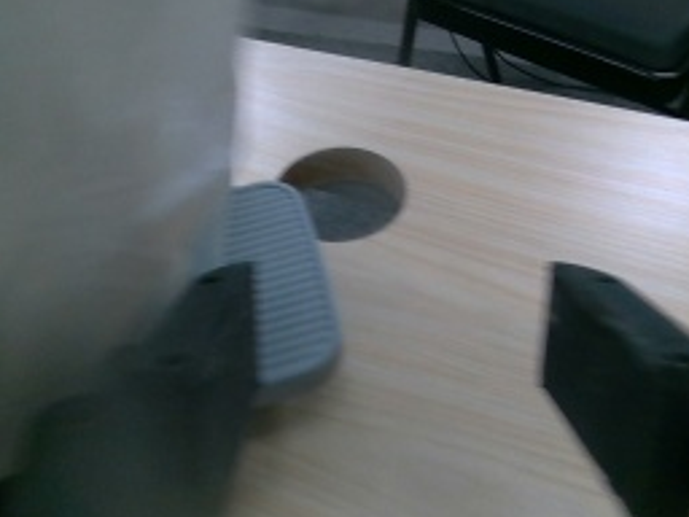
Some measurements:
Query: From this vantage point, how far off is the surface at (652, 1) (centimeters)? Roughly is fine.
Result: 71
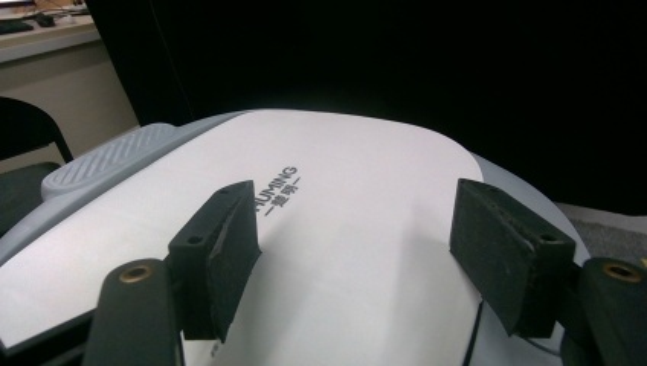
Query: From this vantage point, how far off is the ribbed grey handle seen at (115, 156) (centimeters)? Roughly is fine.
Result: 16
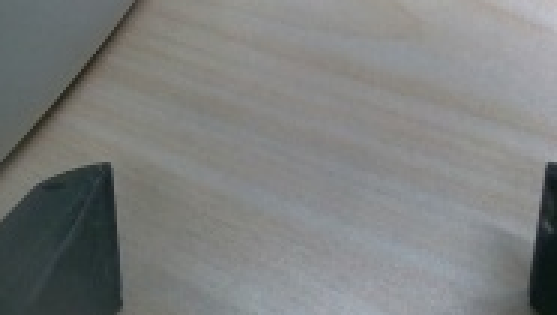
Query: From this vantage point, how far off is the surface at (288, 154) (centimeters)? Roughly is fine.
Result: 12
